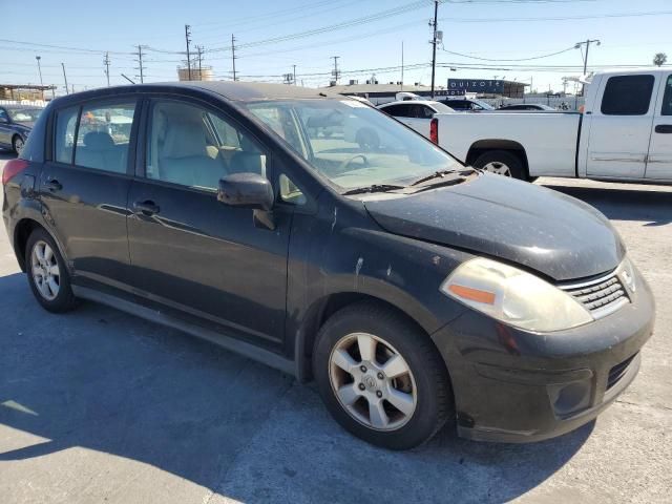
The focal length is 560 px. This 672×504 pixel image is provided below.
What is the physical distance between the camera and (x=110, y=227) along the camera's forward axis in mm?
3732

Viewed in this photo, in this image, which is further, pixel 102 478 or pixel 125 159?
pixel 125 159

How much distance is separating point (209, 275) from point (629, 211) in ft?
23.0

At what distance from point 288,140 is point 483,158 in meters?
6.83

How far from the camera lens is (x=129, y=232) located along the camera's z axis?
3.60m

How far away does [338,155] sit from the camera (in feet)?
10.7

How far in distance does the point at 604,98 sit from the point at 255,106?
6872mm

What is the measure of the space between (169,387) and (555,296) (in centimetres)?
226

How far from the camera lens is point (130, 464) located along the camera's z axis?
2652mm

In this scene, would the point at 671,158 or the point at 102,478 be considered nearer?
the point at 102,478

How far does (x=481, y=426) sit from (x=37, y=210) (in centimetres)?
365

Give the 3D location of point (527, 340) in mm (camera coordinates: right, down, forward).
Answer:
(762, 353, 2221)

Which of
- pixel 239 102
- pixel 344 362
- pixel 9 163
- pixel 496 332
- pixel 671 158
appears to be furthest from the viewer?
pixel 671 158

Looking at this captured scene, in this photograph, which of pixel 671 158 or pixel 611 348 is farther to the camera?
pixel 671 158

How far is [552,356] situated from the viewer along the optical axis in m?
2.22

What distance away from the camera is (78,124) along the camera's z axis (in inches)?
163

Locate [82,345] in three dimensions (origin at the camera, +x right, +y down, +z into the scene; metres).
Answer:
(-1.79, 0.66, 3.93)

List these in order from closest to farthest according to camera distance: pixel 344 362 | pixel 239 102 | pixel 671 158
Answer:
1. pixel 344 362
2. pixel 239 102
3. pixel 671 158

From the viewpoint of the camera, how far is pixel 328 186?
2.81 meters

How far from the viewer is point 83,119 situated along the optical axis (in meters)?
4.12

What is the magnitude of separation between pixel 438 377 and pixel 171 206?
1.87 m

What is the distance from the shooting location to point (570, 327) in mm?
2283

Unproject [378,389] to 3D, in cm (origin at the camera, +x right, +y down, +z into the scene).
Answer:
(20, 65, 263)
